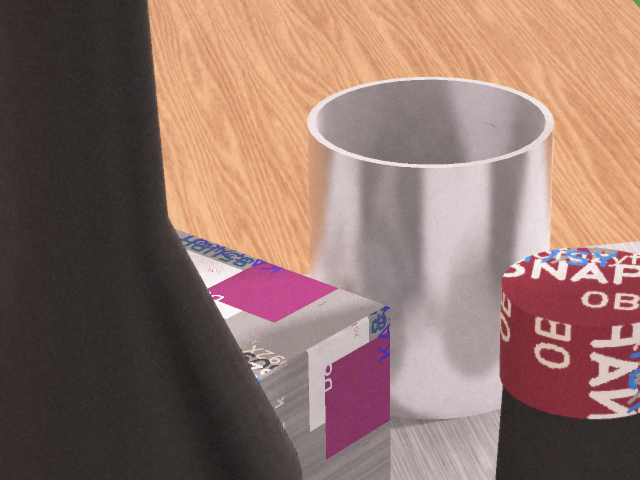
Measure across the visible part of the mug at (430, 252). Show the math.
True span ≈ 13.5 cm
Endpoints: (430, 77), (430, 418)
Span in the image = 418 − 77 = 341 px
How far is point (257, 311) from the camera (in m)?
0.628
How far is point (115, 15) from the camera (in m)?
0.328
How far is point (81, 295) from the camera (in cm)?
34.0
